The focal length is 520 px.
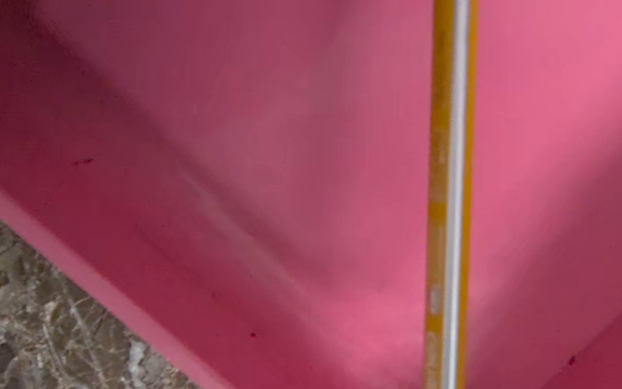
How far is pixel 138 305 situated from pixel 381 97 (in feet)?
0.22

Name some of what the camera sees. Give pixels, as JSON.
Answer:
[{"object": "yellow pencil", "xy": [453, 132]}]

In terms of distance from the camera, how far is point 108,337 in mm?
182

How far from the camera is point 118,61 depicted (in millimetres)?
143

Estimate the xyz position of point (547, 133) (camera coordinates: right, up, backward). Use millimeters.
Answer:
(53, 13, -108)

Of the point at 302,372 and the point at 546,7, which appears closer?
the point at 546,7

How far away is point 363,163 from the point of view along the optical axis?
0.13 metres

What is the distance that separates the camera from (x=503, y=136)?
112 millimetres

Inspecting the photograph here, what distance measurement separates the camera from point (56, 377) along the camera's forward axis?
0.635 ft

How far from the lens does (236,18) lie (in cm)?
13.1

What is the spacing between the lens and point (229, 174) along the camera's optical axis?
0.456 feet

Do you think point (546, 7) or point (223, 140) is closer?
point (546, 7)

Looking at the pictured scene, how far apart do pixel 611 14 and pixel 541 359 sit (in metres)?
0.08

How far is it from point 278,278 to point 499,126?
0.07 metres

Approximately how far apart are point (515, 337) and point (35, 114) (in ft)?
0.40

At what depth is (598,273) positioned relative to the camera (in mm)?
109

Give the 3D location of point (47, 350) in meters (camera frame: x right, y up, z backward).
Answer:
(-0.082, -0.049, -0.193)
